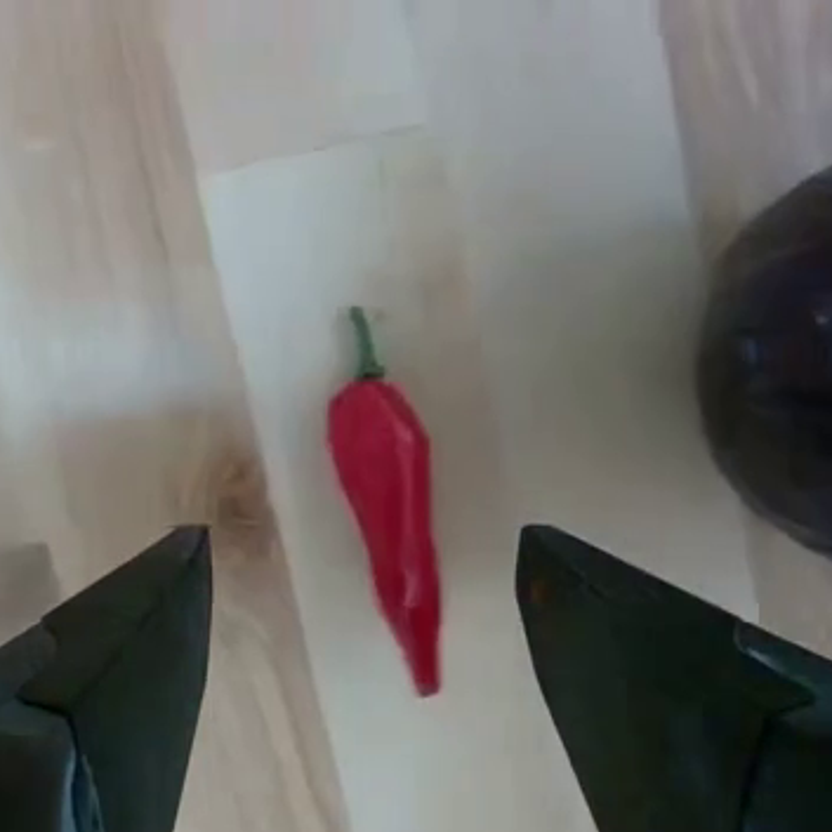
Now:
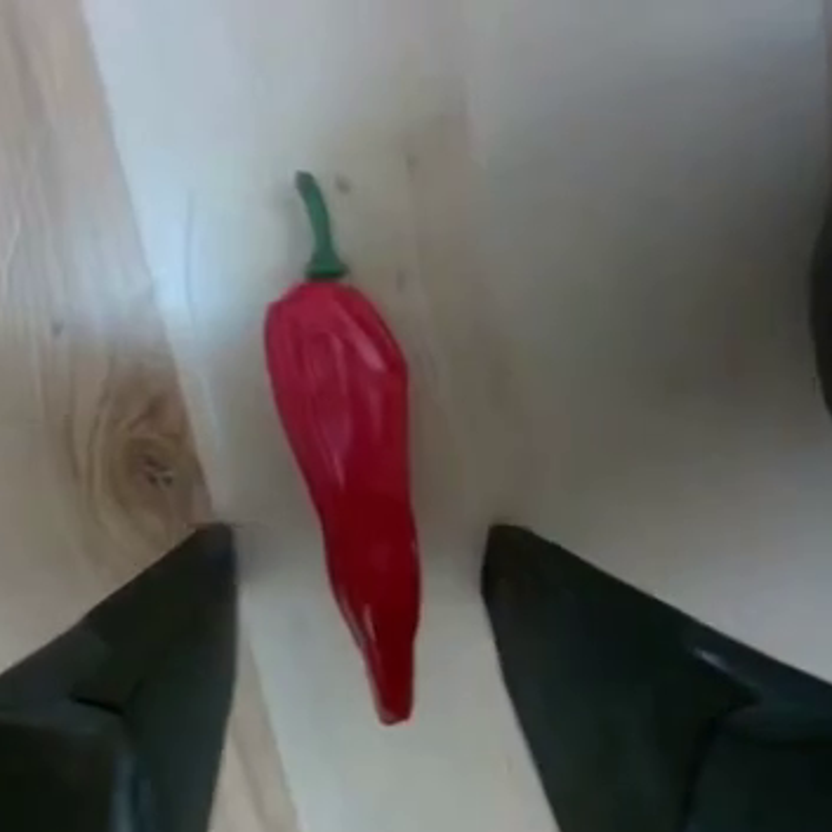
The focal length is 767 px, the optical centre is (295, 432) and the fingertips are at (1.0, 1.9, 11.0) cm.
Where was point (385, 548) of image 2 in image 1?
[414, 567]
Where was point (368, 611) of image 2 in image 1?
[402, 613]
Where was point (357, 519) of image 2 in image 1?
[394, 548]
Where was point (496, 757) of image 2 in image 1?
[507, 725]
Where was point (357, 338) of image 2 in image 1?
[393, 420]
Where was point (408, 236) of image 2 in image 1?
[425, 348]
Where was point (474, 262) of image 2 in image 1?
[471, 365]
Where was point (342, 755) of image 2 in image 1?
[383, 726]
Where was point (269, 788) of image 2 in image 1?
[316, 756]
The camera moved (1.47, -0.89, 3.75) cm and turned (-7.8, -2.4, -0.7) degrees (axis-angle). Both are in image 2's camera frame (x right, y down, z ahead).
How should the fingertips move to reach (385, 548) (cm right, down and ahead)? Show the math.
In image 1: (414, 567)
Lens distortion: small
With the camera's turn undone = (414, 567) rotated by (7.8, 2.4, 0.7) degrees = (444, 463)
Disparity in y = 463 - 548 = -85 px
Pixels from centre = 463 - 432 = 31 px
Depth = (focal length * move down - pixels from centre * move ahead) / disparity = (767 * (-0.89) - 31 * 3.75) / (-85) = (-682.63 - 116.25) / (-85) = -798.88 / (-85) = 9.4 cm
Right of the camera = (x - centre x) * depth / focal length = (385 - 295) * 9.4 / 767 = 1.1 cm
Down from the camera = (y - centre y) * depth / focal length = (548 - 432) * 9.4 / 767 = 1.4 cm
From the fingertips = (right, down, depth) - fingertips = (1.1, 1.4, 9.4) - (1.0, 1.9, 11.0) = (0.1, -0.5, -1.6) cm
Between the fingers? yes
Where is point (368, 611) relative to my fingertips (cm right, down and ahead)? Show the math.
In image 1: (402, 613)
Lens distortion: small
With the camera's turn undone = (402, 613) rotated by (7.8, 2.4, 0.7) degrees = (431, 508)
Disparity in y = 508 - 611 = -103 px
Pixels from centre = 508 - 432 = 76 px
Depth = (focal length * move down - pixels from centre * move ahead) / disparity = (767 * (-0.89) - 76 * 3.75) / (-103) = (-682.63 - 285) / (-103) = -967.63 / (-103) = 9.4 cm
Right of the camera = (x - centre x) * depth / focal length = (368 - 295) * 9.4 / 767 = 0.9 cm
Down from the camera = (y - centre y) * depth / focal length = (611 - 432) * 9.4 / 767 = 2.2 cm
From the fingertips = (right, down, depth) - fingertips = (0.9, 2.2, 9.4) - (1.0, 1.9, 11.0) = (-0.1, 0.3, -1.6) cm
Between the fingers? yes
